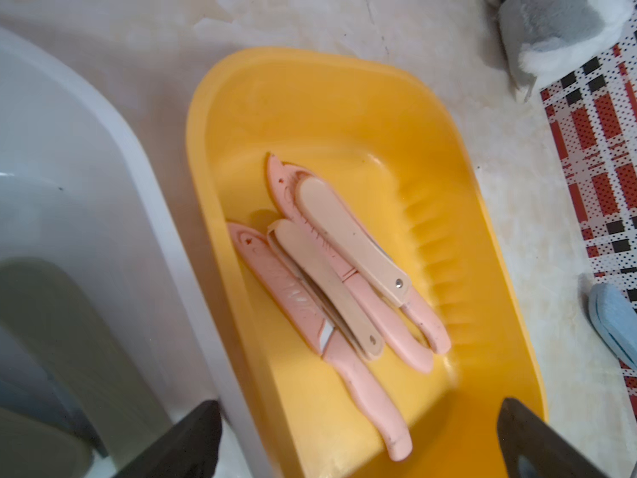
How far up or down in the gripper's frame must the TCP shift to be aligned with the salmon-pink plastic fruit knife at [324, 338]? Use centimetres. down: 3.6
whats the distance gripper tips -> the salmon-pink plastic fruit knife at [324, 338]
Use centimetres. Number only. 8.3
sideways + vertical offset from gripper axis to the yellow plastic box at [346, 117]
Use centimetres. left: 0.7; up: 7.7
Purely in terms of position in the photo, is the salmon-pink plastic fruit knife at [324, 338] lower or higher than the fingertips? higher
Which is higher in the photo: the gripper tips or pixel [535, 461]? the gripper tips
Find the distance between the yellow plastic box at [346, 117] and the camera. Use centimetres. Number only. 18.5
